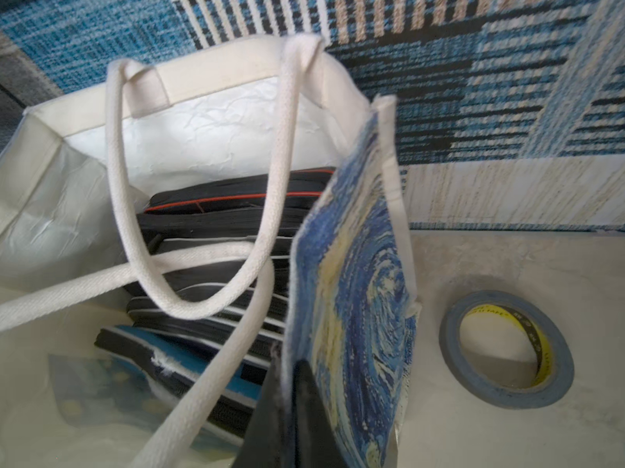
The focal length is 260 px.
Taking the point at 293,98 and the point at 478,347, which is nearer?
the point at 293,98

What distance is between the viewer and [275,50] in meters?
0.166

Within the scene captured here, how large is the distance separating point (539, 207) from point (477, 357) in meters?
0.199

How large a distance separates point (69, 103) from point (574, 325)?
1.754ft

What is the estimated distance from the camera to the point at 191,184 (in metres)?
0.260

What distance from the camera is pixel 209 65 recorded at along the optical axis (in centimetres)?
17.2

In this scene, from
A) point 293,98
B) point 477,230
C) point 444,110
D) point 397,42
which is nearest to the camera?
point 293,98

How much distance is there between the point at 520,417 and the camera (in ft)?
0.934

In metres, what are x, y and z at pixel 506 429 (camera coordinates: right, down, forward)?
(0.190, 0.180, 0.281)

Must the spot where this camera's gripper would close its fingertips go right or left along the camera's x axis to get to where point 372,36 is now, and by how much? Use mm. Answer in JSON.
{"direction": "right", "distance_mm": 59}

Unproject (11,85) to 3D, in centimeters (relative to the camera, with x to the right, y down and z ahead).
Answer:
(-39.7, -18.3, 30.8)

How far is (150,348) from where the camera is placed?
0.666 feet

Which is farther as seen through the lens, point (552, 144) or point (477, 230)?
point (477, 230)

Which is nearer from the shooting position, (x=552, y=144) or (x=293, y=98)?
(x=293, y=98)

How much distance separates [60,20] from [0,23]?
3.02 inches

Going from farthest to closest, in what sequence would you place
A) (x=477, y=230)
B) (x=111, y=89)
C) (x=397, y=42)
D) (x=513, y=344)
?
(x=477, y=230) > (x=513, y=344) > (x=397, y=42) > (x=111, y=89)

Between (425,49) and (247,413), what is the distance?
0.985 feet

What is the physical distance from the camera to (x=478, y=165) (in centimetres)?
32.8

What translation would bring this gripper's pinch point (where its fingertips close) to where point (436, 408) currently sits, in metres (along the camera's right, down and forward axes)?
(0.139, 0.125, 0.203)

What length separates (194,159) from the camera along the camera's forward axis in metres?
0.233

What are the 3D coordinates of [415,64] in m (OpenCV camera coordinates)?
(0.091, -0.143, 0.248)

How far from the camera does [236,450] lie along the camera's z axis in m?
0.155

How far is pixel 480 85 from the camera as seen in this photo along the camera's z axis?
256 mm

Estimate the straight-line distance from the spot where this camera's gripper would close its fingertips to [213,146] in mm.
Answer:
191

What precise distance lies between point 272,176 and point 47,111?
212 mm

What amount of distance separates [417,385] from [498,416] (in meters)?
0.075

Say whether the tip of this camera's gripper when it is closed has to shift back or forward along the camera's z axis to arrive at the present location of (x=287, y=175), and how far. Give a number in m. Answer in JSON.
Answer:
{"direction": "forward", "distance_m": 0.062}
